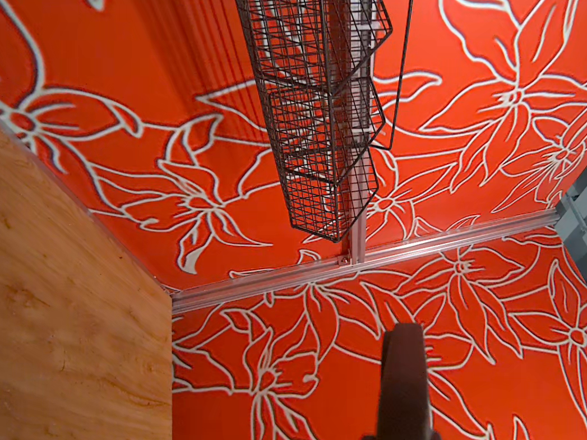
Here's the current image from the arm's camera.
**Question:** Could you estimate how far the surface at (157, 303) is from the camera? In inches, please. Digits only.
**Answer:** 29.9

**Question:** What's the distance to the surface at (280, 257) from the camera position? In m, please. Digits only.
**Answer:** 0.855

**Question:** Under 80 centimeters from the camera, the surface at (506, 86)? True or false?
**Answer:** true

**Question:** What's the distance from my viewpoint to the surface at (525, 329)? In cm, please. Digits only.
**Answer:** 74.4

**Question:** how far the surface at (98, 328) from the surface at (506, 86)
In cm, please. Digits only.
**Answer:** 66.0

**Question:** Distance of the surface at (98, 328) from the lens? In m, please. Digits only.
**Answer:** 0.565

